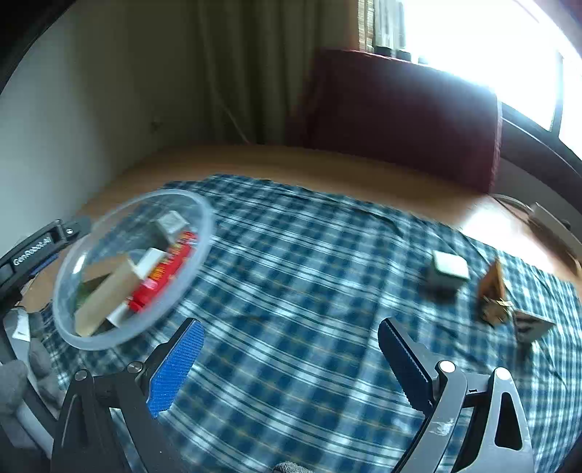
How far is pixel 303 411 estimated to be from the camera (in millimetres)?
118

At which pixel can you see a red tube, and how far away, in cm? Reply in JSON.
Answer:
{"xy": [164, 277], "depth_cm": 16.4}

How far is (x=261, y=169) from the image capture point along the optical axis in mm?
359

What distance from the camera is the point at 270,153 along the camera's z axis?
0.41 meters

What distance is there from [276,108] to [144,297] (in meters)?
0.60

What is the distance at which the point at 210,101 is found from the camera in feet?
1.88

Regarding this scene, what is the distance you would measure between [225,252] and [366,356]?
0.531 feet

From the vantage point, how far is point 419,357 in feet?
0.23

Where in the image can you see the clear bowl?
(204, 233)

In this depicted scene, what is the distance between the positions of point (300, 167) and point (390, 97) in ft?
0.84

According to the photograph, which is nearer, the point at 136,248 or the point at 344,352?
the point at 344,352

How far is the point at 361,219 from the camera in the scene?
9.79 inches

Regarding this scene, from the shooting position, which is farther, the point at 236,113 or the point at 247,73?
the point at 236,113

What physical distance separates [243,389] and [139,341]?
0.337 feet

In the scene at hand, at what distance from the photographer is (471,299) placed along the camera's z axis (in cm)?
16.4

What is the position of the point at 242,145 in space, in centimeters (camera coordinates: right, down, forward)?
(-11.5, -25.4, 46.7)

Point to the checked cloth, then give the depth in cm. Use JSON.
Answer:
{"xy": [309, 291], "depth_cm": 18.4}

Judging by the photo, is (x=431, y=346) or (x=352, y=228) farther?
(x=352, y=228)

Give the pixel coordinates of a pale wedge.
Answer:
(531,326)

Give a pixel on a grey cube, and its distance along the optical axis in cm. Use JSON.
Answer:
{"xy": [447, 271], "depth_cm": 16.7}

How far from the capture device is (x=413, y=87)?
302 millimetres

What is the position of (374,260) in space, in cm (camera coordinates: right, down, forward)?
(7.8, 0.5, 20.5)
